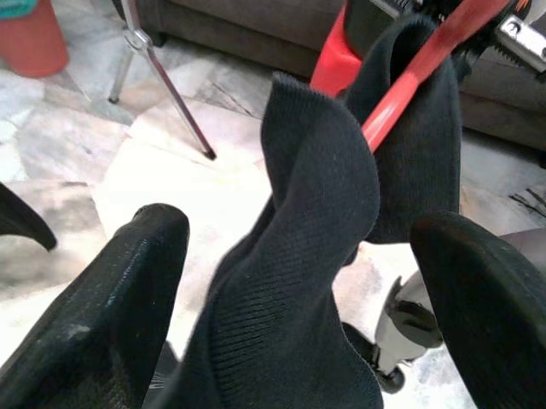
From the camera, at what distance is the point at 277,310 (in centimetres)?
7.6

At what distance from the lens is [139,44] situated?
836 mm

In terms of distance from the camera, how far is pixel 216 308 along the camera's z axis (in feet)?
0.24

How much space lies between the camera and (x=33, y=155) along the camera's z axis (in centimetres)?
100.5

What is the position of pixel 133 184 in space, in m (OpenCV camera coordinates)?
(-0.404, -0.063, 0.984)

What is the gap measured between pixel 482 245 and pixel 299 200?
0.134 ft

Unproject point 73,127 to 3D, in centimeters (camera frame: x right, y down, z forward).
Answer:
(-62.4, -24.6, 106.7)

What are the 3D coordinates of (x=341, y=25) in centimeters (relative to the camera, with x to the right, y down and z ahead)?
(15.5, -42.5, 80.9)

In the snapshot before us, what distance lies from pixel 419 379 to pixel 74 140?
115.5cm

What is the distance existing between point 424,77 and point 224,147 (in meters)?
0.97

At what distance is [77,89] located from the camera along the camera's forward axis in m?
1.15

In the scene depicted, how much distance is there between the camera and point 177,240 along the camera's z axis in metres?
0.09

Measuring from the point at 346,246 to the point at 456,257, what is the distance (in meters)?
0.03

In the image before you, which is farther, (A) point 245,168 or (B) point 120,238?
(A) point 245,168

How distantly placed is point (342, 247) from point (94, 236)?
0.95m

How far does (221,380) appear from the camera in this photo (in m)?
0.07

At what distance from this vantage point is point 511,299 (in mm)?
63

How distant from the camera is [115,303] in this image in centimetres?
6.0

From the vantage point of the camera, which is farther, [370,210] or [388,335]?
[388,335]

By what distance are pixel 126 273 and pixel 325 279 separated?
4.6 cm

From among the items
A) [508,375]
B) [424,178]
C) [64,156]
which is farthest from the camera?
[64,156]

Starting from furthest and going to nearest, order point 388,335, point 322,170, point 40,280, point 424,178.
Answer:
1. point 40,280
2. point 388,335
3. point 424,178
4. point 322,170
